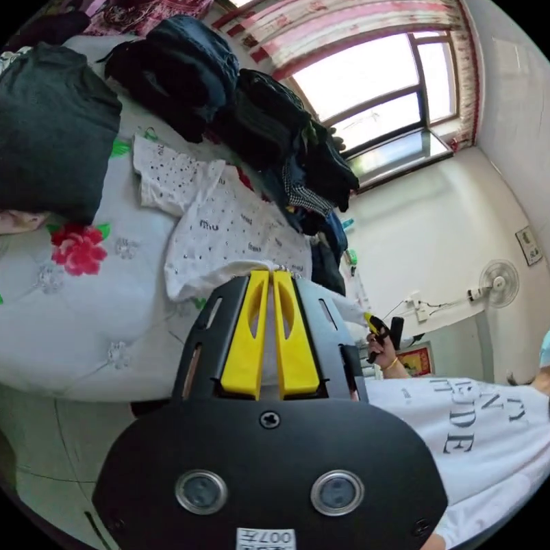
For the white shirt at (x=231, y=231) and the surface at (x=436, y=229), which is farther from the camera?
surface at (x=436, y=229)
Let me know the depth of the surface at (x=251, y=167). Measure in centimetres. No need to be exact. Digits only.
73
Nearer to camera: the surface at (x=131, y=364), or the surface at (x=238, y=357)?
surface at (x=238, y=357)
